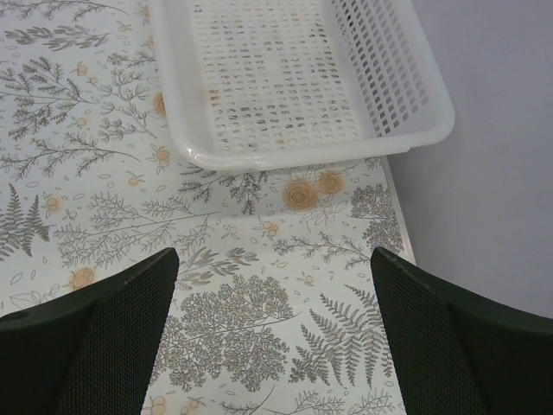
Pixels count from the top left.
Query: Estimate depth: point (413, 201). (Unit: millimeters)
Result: 415
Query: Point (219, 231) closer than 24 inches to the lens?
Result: yes
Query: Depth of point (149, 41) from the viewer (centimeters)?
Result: 41.2
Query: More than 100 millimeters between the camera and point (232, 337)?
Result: yes
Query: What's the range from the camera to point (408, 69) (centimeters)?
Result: 36.4
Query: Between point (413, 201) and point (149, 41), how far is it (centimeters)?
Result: 37.8
